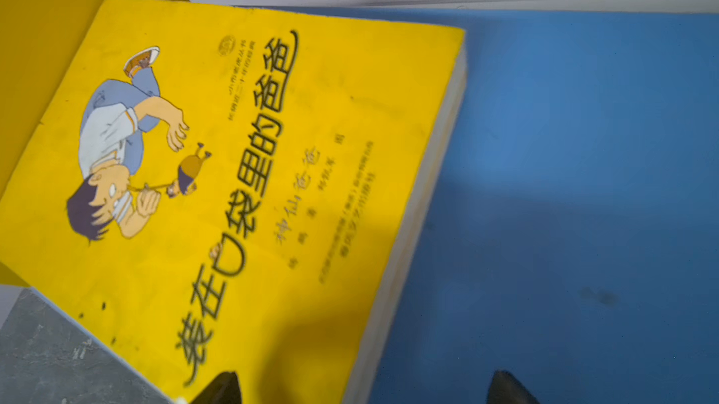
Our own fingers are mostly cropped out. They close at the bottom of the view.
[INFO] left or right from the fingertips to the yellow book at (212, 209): left
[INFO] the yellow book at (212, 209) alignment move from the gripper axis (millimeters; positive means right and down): -56, -26
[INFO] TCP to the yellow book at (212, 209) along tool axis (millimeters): 53
